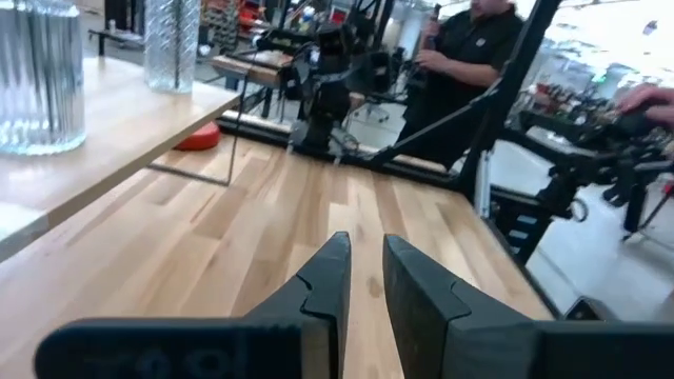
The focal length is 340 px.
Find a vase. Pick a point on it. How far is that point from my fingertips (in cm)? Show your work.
Where the fingertips would meet: pixel (371, 252), depth ~ 11.0 cm
Vase: pixel (172, 15), depth ~ 37.9 cm
Forward = object depth - fingertip depth = 37.9 - 11.0 = 26.9 cm
Right of the fingertips ~ -19.8 cm
Down from the fingertips ~ -21.9 cm
Straight-line distance = sqrt(forward**2 + right**2 + down**2) = sqrt(26.9**2 + (-19.8)**2 + (-21.9)**2) = 39.9 cm
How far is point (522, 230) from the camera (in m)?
0.851
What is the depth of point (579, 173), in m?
0.747
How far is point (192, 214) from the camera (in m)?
0.462
